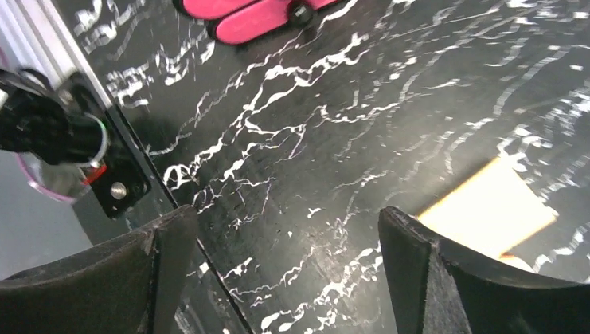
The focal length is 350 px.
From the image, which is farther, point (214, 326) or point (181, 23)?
point (181, 23)

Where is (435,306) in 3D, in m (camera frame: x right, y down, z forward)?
(0.036, 0.036, 0.086)

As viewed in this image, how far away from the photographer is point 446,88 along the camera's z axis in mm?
338

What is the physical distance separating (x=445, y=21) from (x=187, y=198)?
339 mm

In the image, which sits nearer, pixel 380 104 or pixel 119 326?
pixel 119 326

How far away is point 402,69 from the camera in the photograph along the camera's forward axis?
0.351 metres

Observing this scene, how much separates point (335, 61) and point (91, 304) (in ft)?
1.113

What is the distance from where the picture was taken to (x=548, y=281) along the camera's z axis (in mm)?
65

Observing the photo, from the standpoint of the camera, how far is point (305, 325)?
0.361 meters

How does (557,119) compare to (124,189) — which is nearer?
(557,119)

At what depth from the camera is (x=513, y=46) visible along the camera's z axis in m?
0.324

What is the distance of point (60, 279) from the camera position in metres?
0.071

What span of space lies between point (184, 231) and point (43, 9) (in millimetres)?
533

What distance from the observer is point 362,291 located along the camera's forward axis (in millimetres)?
347

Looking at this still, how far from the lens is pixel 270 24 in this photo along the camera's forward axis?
37.0cm

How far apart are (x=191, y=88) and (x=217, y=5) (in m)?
0.127

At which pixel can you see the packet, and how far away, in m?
[491, 209], 0.290 m

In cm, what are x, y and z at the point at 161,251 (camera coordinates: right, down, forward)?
(-4.4, 2.8, 11.3)
